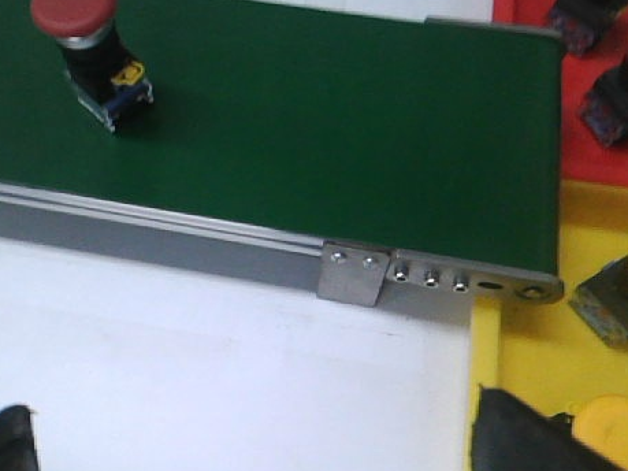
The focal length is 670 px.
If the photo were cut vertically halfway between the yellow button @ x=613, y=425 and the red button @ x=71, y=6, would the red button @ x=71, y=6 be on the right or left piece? left
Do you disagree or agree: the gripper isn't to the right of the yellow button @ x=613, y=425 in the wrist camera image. agree
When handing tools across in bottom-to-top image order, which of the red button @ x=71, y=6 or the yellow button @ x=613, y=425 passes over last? the red button
